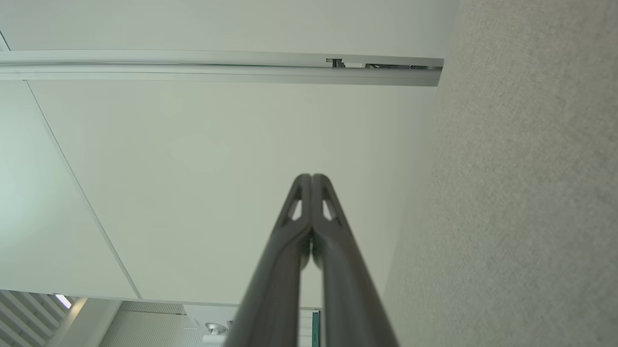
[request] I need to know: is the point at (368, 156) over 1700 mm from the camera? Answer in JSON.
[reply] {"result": false}
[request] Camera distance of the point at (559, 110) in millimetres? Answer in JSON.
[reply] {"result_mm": 167}
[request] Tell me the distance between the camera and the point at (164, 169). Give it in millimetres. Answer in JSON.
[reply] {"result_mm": 868}
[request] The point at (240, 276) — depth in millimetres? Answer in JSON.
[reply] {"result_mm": 1160}
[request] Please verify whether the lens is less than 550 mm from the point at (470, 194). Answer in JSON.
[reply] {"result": true}
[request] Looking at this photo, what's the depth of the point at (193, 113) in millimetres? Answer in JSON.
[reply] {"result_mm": 754}
